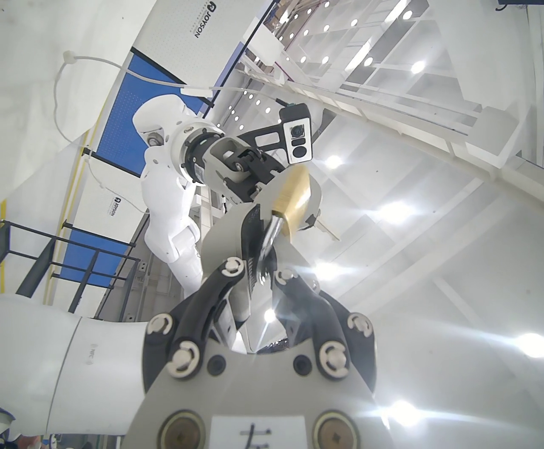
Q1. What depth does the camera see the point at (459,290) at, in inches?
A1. 168.9 in

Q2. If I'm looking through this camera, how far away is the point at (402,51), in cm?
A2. 577.0 cm

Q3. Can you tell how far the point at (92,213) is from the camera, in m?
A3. 3.455 m

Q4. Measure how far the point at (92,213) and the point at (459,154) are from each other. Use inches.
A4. 312.8 in

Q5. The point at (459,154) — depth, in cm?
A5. 459.2 cm

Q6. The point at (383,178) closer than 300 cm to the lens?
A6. no

